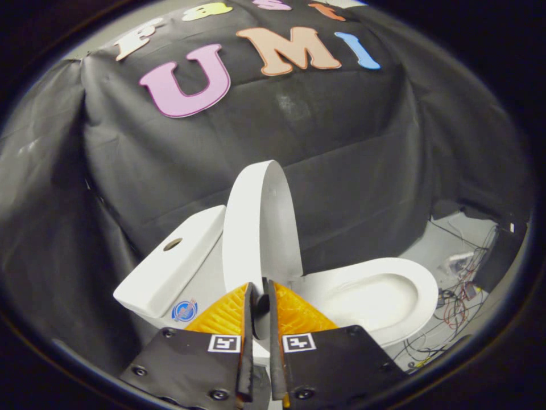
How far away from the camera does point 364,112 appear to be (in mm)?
600

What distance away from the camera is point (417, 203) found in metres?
0.781

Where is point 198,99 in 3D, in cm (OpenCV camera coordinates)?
(-23.8, -39.9, 48.3)

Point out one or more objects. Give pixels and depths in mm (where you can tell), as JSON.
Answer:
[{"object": "pale floor", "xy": [436, 245]}, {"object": "toilet seat", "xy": [410, 273], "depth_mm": 350}, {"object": "toilet lid", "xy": [260, 222]}, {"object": "open bowl", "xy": [373, 299], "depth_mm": 400}, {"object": "small black-and-white square tag", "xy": [224, 343], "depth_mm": 56}, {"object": "little blue round sticker", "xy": [185, 310], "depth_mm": 203}]

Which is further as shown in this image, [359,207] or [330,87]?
[359,207]

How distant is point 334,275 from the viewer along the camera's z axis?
0.460 metres

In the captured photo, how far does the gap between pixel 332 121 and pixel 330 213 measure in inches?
15.90

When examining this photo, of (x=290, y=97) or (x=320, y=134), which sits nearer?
(x=290, y=97)

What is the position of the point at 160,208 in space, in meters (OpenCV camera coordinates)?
(-0.395, 0.011, 0.570)

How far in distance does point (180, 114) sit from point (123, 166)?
0.970ft

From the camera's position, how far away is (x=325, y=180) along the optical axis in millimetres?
665

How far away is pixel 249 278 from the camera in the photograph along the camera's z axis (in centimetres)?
12.9

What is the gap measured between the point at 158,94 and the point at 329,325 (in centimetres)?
76.5

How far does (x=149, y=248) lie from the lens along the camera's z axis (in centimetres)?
58.6

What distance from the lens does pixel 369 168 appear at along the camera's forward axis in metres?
0.691

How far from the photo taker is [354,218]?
0.738 metres

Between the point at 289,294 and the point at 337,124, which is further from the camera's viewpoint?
the point at 337,124

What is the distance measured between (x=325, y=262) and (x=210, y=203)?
566 mm
